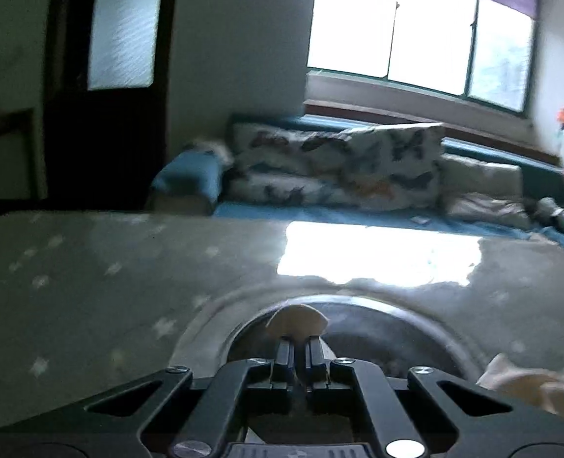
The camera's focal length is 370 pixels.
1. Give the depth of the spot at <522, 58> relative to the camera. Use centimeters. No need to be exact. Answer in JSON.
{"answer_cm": 240}
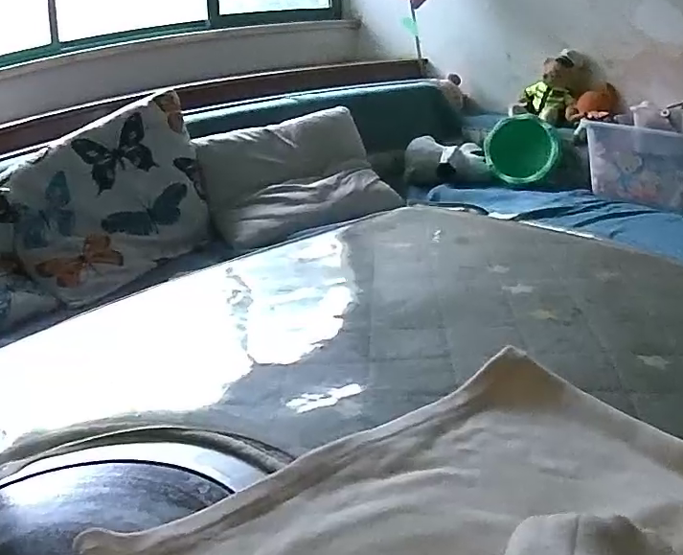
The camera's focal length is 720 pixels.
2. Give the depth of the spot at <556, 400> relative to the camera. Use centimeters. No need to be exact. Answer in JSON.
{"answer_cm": 39}
